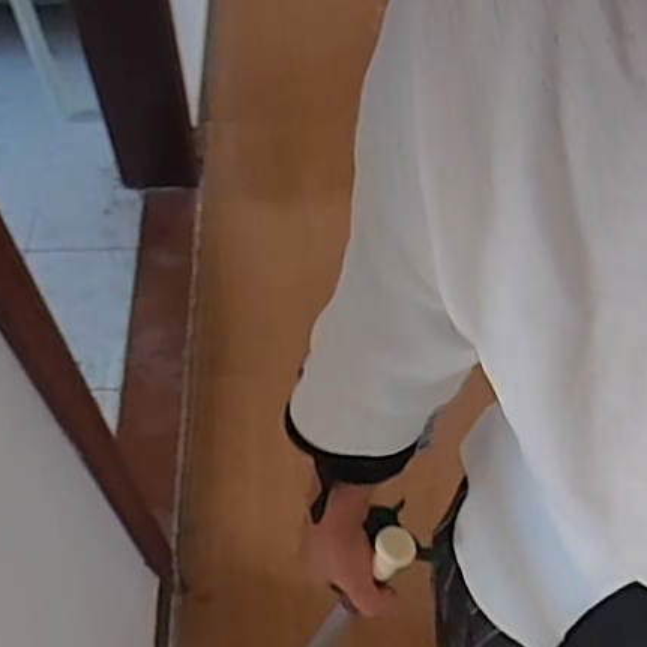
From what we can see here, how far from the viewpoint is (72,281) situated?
1424 mm

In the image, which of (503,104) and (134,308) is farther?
(134,308)

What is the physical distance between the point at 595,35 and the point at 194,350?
1277mm

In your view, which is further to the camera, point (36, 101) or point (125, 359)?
point (36, 101)

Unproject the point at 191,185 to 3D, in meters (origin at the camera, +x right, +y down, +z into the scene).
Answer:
(-0.247, -0.257, 1.559)

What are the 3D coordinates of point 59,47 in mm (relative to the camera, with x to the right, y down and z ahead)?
(-528, -551, 1670)

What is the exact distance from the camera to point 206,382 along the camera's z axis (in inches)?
56.38

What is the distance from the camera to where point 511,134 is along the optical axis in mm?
223

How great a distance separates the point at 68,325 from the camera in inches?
54.27

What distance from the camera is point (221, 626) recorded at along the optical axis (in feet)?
3.854

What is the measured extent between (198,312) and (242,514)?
0.368m

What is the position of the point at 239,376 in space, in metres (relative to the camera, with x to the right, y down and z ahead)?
(-0.148, 0.092, 1.466)

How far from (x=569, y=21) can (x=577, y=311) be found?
86 mm

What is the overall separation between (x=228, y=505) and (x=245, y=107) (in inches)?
31.63

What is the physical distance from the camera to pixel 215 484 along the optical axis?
1.290 m

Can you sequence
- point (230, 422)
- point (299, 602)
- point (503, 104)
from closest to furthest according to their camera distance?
point (503, 104)
point (299, 602)
point (230, 422)

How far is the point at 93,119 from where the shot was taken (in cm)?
161.2

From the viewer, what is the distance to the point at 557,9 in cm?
20.2

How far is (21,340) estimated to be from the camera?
23.76 inches

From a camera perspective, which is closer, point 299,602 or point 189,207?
point 299,602

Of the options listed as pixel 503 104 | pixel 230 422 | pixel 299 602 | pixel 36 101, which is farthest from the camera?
pixel 36 101

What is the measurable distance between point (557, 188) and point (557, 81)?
0.030 meters

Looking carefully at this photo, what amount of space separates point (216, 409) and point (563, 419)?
1.146 m
